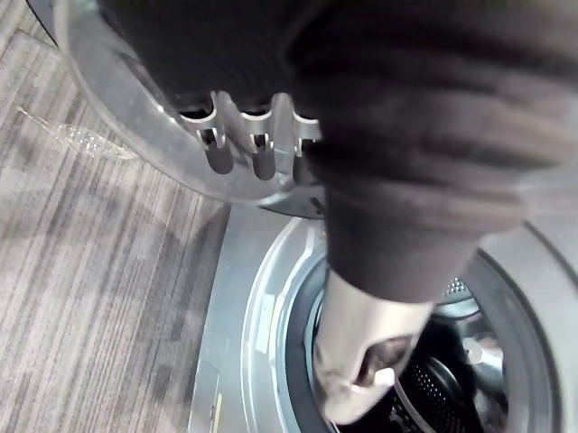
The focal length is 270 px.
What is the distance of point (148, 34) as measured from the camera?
2.39 inches

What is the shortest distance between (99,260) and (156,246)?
0.326 feet

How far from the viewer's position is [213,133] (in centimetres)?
12.7

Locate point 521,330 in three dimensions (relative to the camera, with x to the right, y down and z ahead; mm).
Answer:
(180, 84, 217)

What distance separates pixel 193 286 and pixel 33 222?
0.300 m

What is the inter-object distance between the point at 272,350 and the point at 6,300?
429 millimetres

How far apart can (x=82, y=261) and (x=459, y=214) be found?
0.609 meters

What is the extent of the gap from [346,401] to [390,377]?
1.9 cm

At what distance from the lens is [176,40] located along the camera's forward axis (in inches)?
2.42

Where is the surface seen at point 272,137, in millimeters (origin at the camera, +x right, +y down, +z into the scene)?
(-13, -47, 146)

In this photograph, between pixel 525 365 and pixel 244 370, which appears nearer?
pixel 525 365

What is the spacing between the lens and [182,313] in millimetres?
599

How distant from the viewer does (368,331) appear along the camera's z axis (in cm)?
8.3

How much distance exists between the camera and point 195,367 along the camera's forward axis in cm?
60.8

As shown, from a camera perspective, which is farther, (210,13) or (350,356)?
(350,356)

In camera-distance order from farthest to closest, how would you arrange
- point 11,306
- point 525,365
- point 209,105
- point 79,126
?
point 79,126
point 11,306
point 525,365
point 209,105

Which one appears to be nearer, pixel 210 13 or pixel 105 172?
pixel 210 13

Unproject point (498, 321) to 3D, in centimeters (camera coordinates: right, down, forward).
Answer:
(17.2, 8.2, 23.2)

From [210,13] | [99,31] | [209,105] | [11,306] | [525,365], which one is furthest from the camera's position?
[11,306]

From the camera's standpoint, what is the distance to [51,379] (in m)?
0.454

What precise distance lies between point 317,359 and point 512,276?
0.209 metres

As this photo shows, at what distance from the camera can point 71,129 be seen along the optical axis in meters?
0.495

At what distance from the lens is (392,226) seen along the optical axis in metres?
0.064
